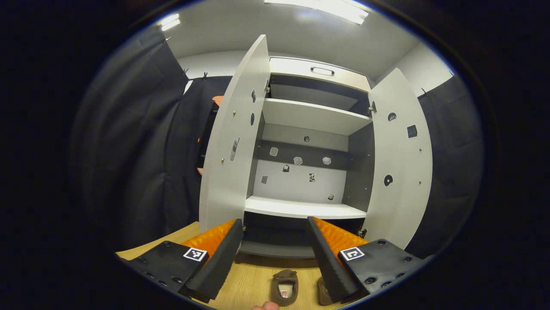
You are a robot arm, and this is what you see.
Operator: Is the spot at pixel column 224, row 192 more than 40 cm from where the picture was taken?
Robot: No
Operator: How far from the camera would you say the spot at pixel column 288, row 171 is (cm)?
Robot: 69.0 cm
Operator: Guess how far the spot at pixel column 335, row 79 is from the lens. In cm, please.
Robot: 46.6 cm
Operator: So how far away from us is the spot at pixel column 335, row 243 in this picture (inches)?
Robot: 3.3 in
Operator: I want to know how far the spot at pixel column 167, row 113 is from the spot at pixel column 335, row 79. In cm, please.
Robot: 107.9 cm
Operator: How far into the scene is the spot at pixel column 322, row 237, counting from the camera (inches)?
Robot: 3.9 in
